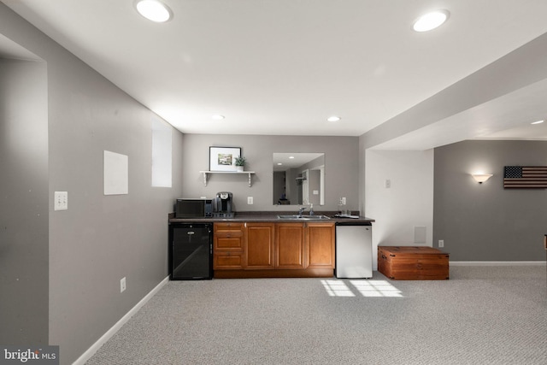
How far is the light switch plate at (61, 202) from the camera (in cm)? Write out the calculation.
Edges: (61, 191), (61, 210)
Physical size ≈ 12.8 cm
Size in the image = 210 - 191 = 19 px
Focal length ≈ 260 px
Depth = focal length × physical size / size in the image = 260 × 12.8 / 19 = 175.2 cm
